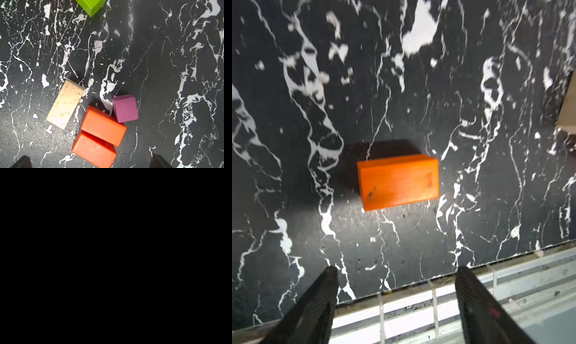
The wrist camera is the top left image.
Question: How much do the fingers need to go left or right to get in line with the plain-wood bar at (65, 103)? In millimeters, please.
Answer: left: 44 millimeters

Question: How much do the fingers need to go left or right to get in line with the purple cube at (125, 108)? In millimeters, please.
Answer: right: 39 millimeters

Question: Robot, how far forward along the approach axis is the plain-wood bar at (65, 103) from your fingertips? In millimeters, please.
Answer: 102 millimeters

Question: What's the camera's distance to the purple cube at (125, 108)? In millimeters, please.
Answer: 199 millimeters

